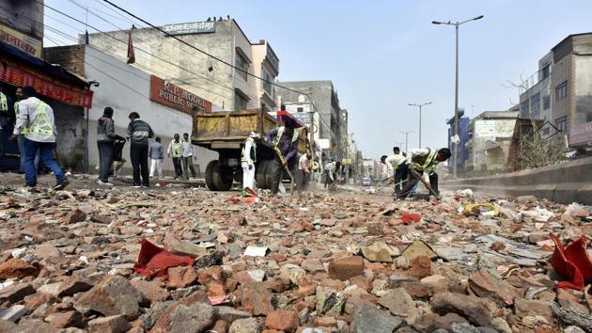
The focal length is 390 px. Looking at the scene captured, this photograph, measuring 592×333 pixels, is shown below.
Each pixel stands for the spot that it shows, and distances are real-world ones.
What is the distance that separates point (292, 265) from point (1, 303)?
138cm

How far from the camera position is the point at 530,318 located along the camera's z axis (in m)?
1.59

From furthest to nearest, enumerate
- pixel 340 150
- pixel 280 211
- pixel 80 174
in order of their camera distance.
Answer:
1. pixel 340 150
2. pixel 80 174
3. pixel 280 211

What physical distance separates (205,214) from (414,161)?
17.2 feet

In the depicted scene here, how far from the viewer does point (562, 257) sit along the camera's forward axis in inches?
78.5

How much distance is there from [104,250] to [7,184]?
4.92 meters

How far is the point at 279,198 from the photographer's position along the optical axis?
20.8 feet

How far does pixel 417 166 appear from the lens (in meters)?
8.08

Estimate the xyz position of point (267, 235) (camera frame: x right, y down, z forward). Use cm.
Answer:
(-24, 58, 323)

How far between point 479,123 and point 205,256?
43.7 m

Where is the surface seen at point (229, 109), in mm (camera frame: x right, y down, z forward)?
(-4020, -3450, 23531)

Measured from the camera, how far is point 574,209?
4.38 m

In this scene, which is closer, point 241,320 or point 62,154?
point 241,320

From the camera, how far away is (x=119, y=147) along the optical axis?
8055mm

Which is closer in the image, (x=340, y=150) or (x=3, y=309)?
(x=3, y=309)

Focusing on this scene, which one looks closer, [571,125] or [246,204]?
[246,204]

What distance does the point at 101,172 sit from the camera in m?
7.52

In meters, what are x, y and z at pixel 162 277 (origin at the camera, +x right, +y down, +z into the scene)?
(-0.70, 0.58, 2.03)

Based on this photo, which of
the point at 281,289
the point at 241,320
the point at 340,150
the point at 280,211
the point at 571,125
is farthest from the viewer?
the point at 340,150

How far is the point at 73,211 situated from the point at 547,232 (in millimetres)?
4355

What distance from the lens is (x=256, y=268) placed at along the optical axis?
2.25m

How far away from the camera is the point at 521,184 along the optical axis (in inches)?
312

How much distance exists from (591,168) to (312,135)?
61.0 ft
